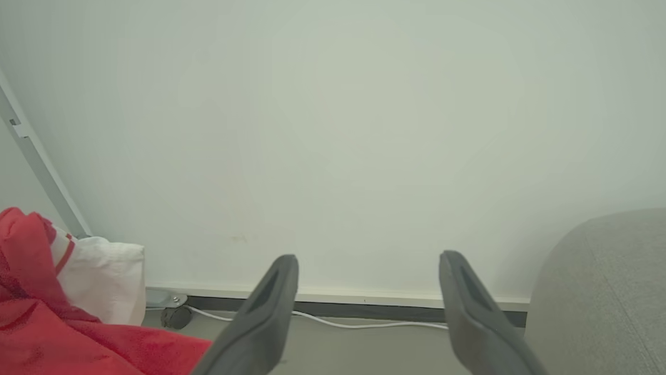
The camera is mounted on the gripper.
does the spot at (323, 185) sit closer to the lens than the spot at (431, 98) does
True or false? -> false
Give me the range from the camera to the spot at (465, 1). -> approximately 463mm
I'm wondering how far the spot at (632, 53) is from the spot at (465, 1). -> approximately 225mm
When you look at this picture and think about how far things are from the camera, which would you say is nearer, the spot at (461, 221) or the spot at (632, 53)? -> the spot at (632, 53)
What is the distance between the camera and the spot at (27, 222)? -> approximately 185mm
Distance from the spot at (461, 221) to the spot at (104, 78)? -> approximately 675mm
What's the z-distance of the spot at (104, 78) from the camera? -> approximately 668mm
